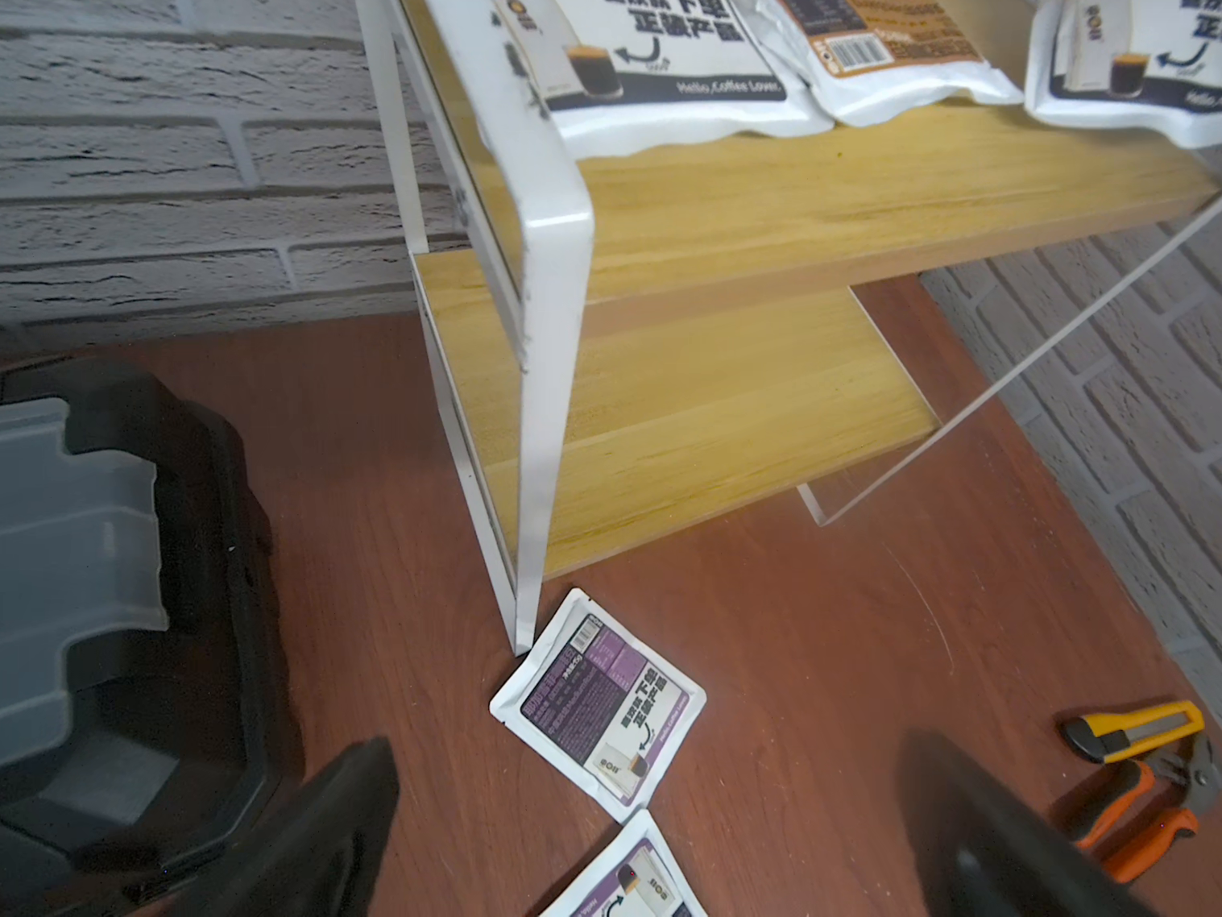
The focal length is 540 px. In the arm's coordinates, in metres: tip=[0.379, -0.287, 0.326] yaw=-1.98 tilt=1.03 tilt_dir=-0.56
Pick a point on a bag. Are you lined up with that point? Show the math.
Bag: pixel (1143, 18)
Going straight down, the gripper lands at: (540, 787)
Gap right in the picture ~ 0.176 m
Gap up in the picture ~ 0.225 m
Picture right, in the arm's axes = (cos(yaw), sin(yaw)) = (cos(-1.98), sin(-1.98)) = (-0.398, -0.917)
Picture up, in the arm's axes = (-sin(yaw), cos(yaw)) = (0.917, -0.398)
Move = gap right * picture right + gap up * picture up = 0.176 * (-0.398, -0.917) + 0.225 * (0.917, -0.398) = (0.136, -0.251) m
Goal = tip + move = (0.379, -0.287) + (0.136, -0.251) = (0.515, -0.538) m
Distance to move = sqrt(0.136**2 + (-0.251)**2) = 0.285 m
Lined up (within 0.02 m)? 0.285 >= 0.02, so no
